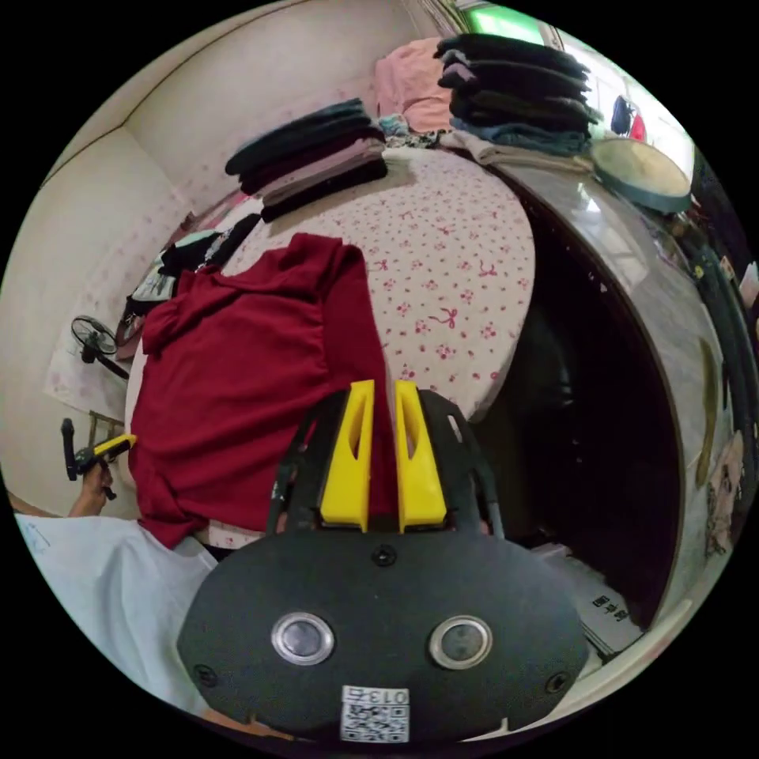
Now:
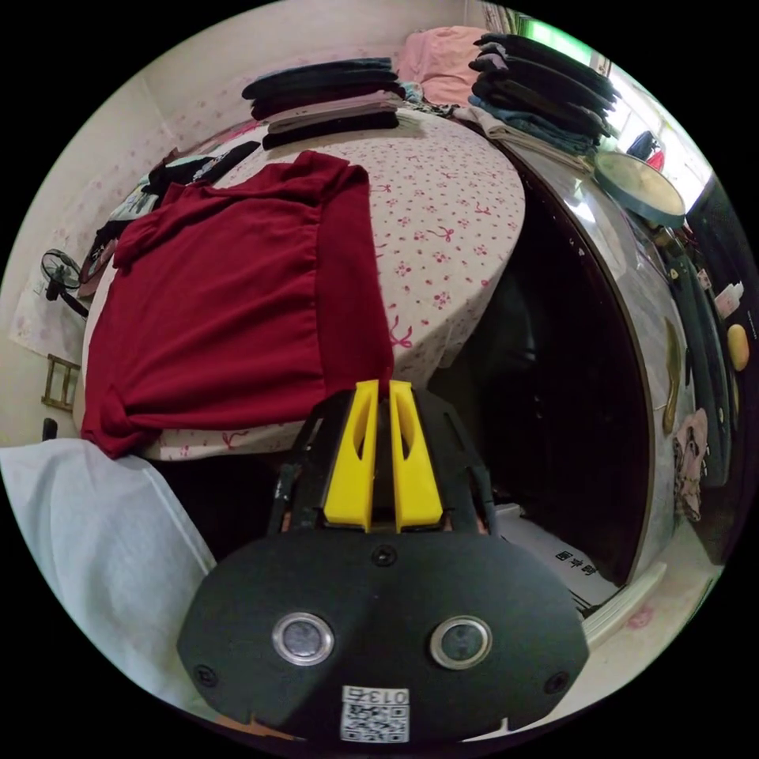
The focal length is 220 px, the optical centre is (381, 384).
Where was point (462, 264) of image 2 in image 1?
[470, 356]
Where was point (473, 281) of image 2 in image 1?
[481, 377]
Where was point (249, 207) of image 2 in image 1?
[254, 303]
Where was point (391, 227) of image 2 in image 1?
[391, 319]
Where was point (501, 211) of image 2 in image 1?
[508, 265]
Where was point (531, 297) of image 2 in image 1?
[558, 329]
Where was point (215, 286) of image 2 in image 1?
[235, 397]
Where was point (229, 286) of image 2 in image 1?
[247, 399]
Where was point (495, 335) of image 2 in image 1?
[526, 371]
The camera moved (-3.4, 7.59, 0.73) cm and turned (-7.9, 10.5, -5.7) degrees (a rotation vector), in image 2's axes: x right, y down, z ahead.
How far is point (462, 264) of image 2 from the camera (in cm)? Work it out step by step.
Same point in image 1: (470, 356)
Lens distortion: too large to triangulate
Estimated depth ≈ 20.1 cm
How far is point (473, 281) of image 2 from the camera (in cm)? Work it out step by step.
Same point in image 1: (481, 377)
Lens distortion: too large to triangulate
Estimated depth ≈ 19.6 cm
